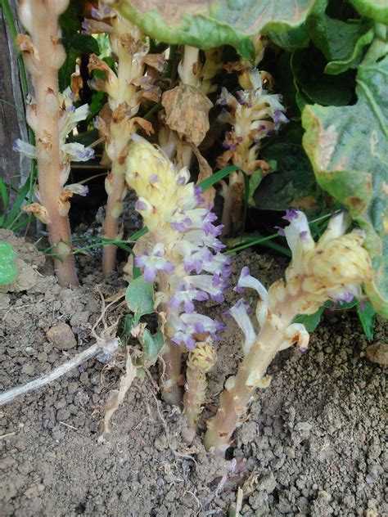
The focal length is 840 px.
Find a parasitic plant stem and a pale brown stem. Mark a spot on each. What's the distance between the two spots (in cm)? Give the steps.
Parasitic plant stem: at (119, 110), depth ~ 58.2 cm
Pale brown stem: at (245, 383), depth ~ 53.7 cm
Difference across the image ~ 20.2 cm
Depth difference = 58.2 - 53.7 = 4.5 cm
Straight-line distance = sqrt(difference across the image**2 + depth difference**2) = sqrt(20.2**2 + 4.5**2) = 20.7 cm
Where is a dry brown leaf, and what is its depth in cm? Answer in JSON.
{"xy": [187, 112], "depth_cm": 59.5}
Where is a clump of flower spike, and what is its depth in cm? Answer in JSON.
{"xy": [178, 253], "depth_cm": 52.5}
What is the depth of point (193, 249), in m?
0.520
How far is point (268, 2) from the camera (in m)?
0.481
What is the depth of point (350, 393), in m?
0.626
